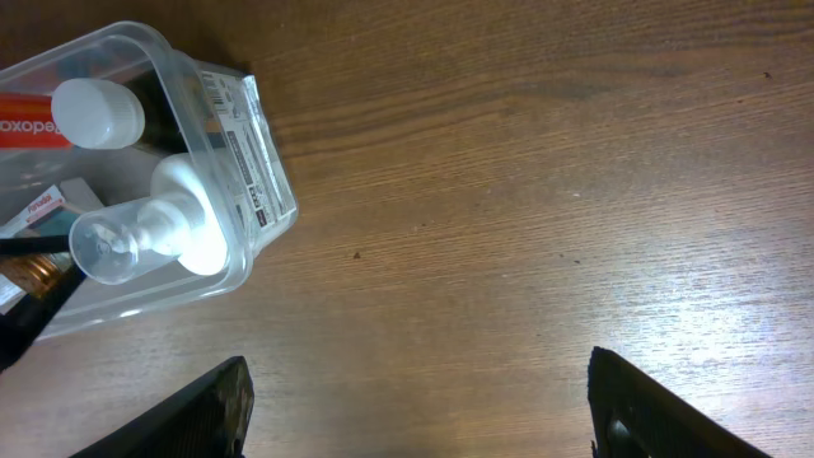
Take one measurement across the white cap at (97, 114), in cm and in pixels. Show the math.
True size ≈ 2.9 cm
Edges: (97, 79), (97, 148)
Size in the image = 148 − 79 = 69 px
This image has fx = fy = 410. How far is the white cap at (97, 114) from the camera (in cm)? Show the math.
Distance from the camera = focal length × true size / size in the image = 410 × 2.9 / 69 = 17.2 cm
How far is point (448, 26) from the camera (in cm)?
25.2
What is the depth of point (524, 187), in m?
0.270
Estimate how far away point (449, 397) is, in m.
0.322
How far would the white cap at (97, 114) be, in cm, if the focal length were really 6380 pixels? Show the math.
Distance from the camera = focal length × true size / size in the image = 6380 × 2.9 / 69 = 268.1 cm
